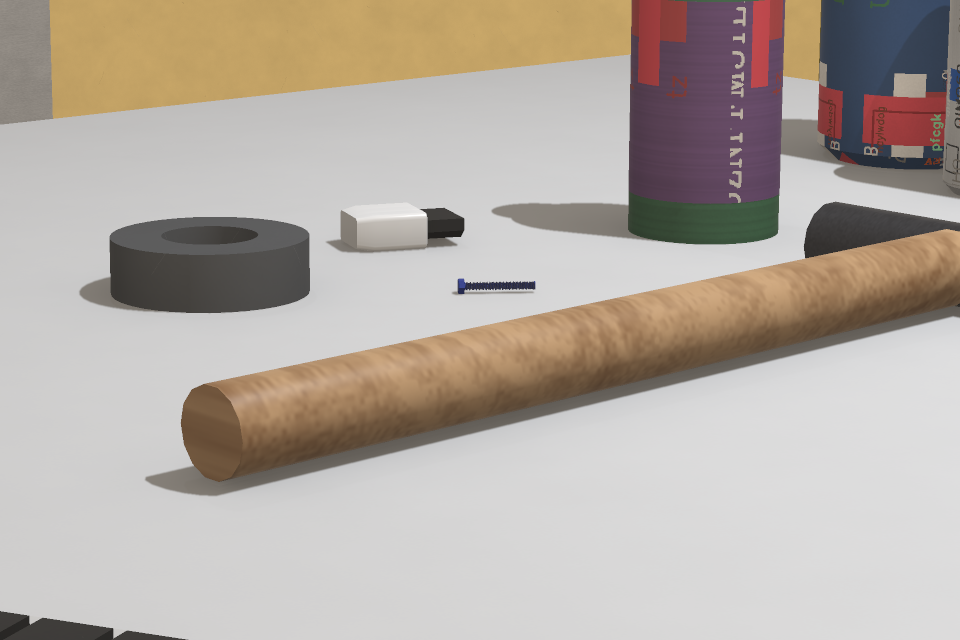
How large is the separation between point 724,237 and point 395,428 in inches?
12.04

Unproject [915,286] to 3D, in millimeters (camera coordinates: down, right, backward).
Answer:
(-10, 136, -875)

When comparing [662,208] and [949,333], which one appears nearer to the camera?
[949,333]

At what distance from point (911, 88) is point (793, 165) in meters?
0.06

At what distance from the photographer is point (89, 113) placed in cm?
398.2

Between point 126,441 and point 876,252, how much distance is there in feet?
0.85

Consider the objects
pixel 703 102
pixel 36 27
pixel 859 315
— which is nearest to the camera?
pixel 859 315

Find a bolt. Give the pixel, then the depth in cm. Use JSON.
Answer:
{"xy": [493, 286], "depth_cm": 92.6}

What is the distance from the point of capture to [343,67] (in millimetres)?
3912

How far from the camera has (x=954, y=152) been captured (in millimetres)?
1104

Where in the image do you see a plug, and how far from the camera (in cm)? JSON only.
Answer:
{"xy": [396, 226], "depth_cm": 99.3}

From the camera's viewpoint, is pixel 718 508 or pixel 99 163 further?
pixel 99 163

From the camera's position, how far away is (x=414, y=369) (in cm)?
73.4

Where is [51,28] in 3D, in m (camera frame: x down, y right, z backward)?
(-0.413, -0.607, -3.963)

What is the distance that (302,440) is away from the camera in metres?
0.71

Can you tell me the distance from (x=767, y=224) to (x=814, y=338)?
6.67 inches

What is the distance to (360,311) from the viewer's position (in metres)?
0.90

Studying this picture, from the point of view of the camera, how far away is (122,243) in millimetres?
909

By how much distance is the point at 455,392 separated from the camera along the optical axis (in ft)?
2.43
